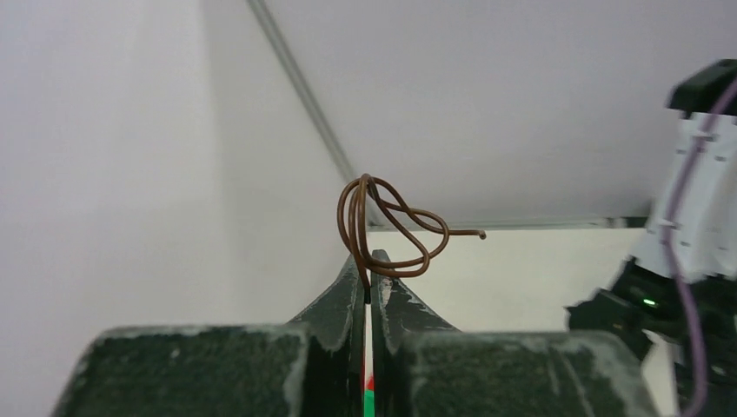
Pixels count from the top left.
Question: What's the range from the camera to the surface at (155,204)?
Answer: Relative to the camera, the surface at (155,204) sits at a depth of 0.660 m.

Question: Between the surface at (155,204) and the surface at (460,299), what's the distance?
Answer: Taking depth into account, the surface at (155,204) and the surface at (460,299) are 0.626 m apart.

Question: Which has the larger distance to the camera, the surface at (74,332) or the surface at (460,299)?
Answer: Between the surface at (74,332) and the surface at (460,299), the object deeper in the scene is the surface at (460,299).

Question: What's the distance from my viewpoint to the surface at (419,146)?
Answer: The estimated depth of the surface at (419,146) from the camera is 0.949 m.

